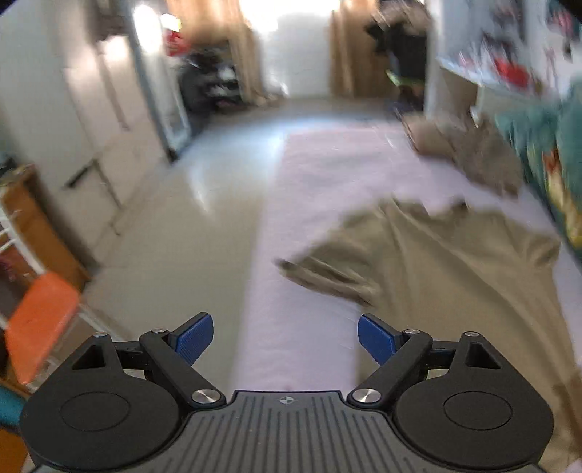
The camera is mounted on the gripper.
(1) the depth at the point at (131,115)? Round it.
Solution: 137 centimetres
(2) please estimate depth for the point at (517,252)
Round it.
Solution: 40 centimetres
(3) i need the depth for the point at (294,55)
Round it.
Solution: 241 centimetres
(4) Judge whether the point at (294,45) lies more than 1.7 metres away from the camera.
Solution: yes
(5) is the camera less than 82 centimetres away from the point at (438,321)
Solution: yes
